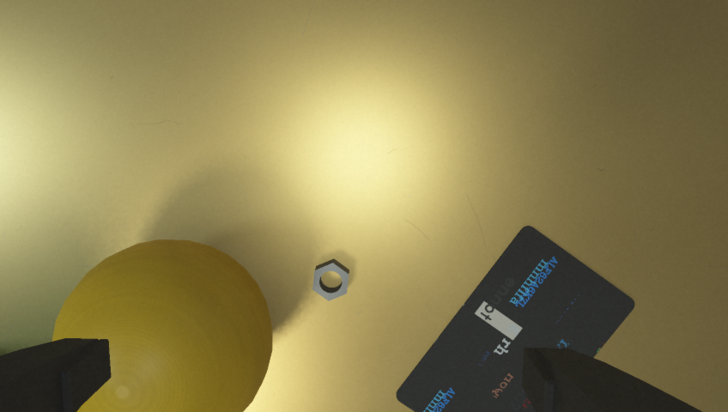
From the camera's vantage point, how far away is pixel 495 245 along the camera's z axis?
0.203 meters

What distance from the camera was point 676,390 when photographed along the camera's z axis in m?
0.211

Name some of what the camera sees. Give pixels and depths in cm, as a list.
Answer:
- ball (172, 329): 14.5 cm
- card (511, 320): 20.7 cm
- nut (325, 289): 20.1 cm

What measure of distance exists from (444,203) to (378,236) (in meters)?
0.028

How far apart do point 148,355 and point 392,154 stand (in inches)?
4.17

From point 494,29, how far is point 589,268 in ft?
0.314

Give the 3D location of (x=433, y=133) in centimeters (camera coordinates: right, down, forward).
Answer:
(2.6, -2.7, 19.7)

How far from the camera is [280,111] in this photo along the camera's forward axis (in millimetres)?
196

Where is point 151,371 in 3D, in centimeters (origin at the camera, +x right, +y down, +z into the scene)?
(-5.6, 4.4, 14.2)

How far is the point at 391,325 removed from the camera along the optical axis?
20.8 centimetres

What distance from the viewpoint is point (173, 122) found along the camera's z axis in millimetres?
197

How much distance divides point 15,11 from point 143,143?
0.064 metres

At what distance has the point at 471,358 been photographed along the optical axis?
0.685 ft

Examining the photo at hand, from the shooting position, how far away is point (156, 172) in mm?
200

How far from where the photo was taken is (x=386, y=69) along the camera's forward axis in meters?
0.194
